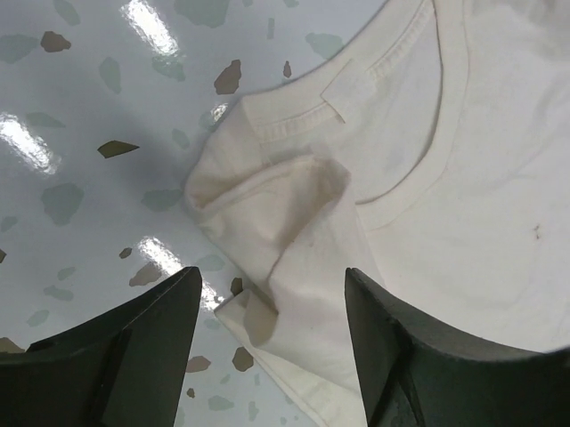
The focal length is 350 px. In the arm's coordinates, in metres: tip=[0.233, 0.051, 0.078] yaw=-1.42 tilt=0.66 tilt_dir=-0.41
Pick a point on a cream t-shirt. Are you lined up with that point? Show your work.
Cream t-shirt: at (408, 164)
Going straight down, the gripper lands at: (232, 225)
Error right in the picture ≈ 0.129 m
Error up in the picture ≈ 0.030 m
Picture right, in the arm's axes = (cos(yaw), sin(yaw)) = (cos(-1.42), sin(-1.42)) = (0.150, -0.989)
Picture up, in the arm's axes = (-sin(yaw), cos(yaw)) = (0.989, 0.150)
Move = error right × picture right + error up × picture up = 0.129 × (0.150, -0.989) + 0.030 × (0.989, 0.150) = (0.049, -0.123) m
New position = tip + move = (0.233, 0.051) + (0.049, -0.123) = (0.282, -0.072) m
Length of the move = √(0.049² + (-0.123)²) = 0.132 m
Lined up (within 0.02 m)? 0.132 ≥ 0.02, so no
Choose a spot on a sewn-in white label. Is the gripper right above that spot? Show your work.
Sewn-in white label: at (353, 86)
Going straight down, the gripper lands at: (232, 225)
Error right in the picture ≈ 0.078 m
Error up in the picture ≈ 0.080 m
Picture right, in the arm's axes = (cos(yaw), sin(yaw)) = (cos(-1.42), sin(-1.42)) = (0.150, -0.989)
Picture up, in the arm's axes = (-sin(yaw), cos(yaw)) = (0.989, 0.150)
Move = error right × picture right + error up × picture up = 0.078 × (0.150, -0.989) + 0.080 × (0.989, 0.150) = (0.091, -0.065) m
New position = tip + move = (0.233, 0.051) + (0.091, -0.065) = (0.324, -0.014) m
Length of the move = √(0.091² + (-0.065)²) = 0.112 m
Lined up (within 0.02 m)? 0.112 ≥ 0.02, so no
